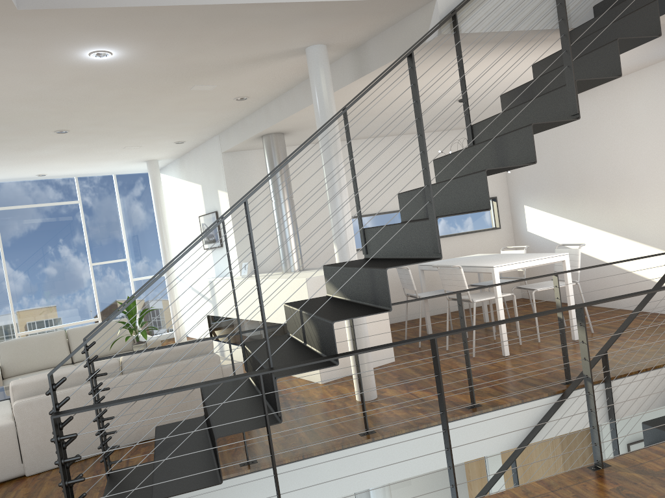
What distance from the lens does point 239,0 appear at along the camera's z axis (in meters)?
2.97

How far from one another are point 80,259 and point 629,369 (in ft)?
22.0

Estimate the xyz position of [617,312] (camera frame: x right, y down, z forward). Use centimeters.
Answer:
(278, 47, 562)

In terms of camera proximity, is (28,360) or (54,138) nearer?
(54,138)

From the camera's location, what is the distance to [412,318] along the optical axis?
6903 mm

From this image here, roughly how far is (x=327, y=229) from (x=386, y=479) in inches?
148

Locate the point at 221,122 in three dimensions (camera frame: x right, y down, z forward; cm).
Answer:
(-110, -140, 570)

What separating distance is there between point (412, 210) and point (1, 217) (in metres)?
6.23

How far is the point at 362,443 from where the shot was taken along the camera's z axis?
319cm

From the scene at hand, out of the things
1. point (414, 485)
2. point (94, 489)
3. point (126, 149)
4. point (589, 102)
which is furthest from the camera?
point (126, 149)

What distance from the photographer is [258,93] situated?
480 centimetres

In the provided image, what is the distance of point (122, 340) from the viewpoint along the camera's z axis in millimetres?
6212

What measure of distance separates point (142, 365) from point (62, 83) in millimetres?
1947

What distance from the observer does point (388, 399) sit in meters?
3.87

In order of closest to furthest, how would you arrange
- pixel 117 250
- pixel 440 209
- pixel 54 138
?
pixel 440 209, pixel 54 138, pixel 117 250

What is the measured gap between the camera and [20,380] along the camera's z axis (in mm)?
3448

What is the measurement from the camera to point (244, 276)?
5841mm

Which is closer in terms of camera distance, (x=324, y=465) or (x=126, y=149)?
(x=324, y=465)

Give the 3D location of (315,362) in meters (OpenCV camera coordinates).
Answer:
(-0.06, 0.36, 2.10)

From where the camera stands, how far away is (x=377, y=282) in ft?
7.68

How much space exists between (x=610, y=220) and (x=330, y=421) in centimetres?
375

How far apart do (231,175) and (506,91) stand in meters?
2.95

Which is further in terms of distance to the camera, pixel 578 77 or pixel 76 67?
pixel 76 67
